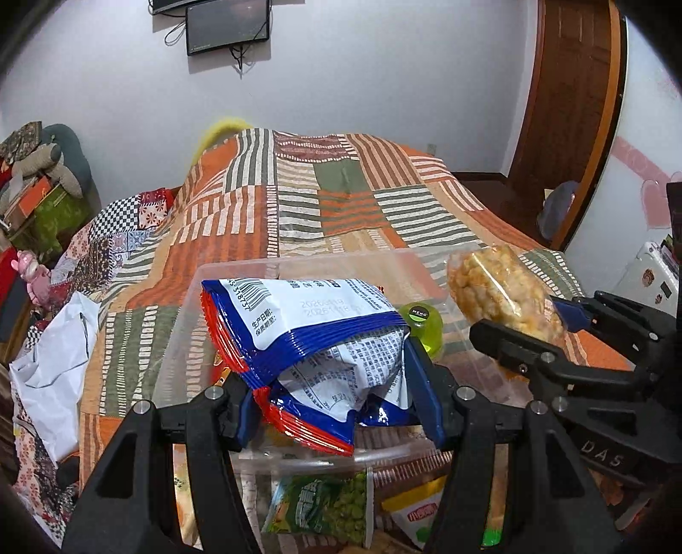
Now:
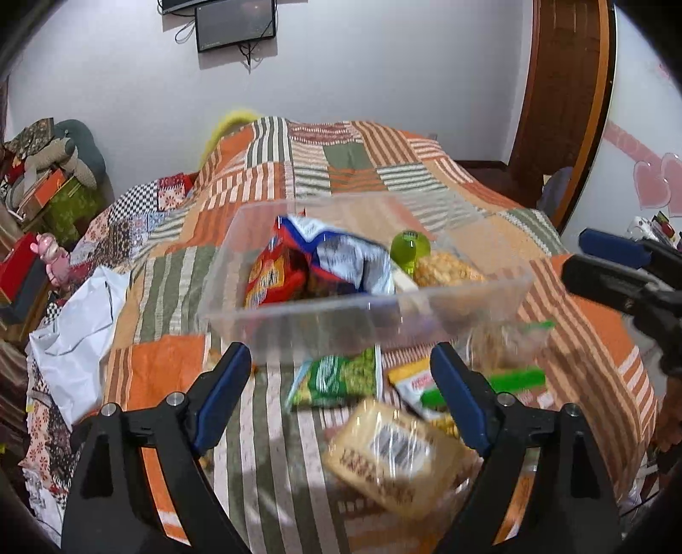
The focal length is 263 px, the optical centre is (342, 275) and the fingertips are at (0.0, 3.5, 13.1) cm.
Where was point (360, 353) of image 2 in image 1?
[349, 480]
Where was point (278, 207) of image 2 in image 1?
[242, 268]
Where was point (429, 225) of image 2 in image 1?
[436, 271]
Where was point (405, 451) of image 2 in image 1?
out of view
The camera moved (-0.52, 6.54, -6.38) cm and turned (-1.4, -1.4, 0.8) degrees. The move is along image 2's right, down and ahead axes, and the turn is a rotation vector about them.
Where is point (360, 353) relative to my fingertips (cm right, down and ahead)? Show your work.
Match in image 1: (349, 480)
Lens distortion: too large to triangulate
Estimated depth ≈ 19.9 cm
Right of the camera ≈ 1.5 cm
Down from the camera ≈ 6.1 cm
From the fingertips = (right, down, depth) - fingertips = (1.5, 6.1, 19.9) - (0.0, 3.5, 13.1) = (1.5, 2.6, 6.8) cm
Between the fingers? no
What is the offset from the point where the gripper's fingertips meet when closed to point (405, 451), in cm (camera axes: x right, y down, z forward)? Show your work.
Match in image 1: out of view, so can't triangulate
Estimated depth ≈ 11.5 cm
Right of the camera ≈ 3.4 cm
Down from the camera ≈ 9.5 cm
From the fingertips = (right, down, depth) - fingertips = (3.4, 9.5, 11.5) - (0.0, 3.5, 13.1) = (3.4, 6.0, -1.6) cm
Between the fingers? no
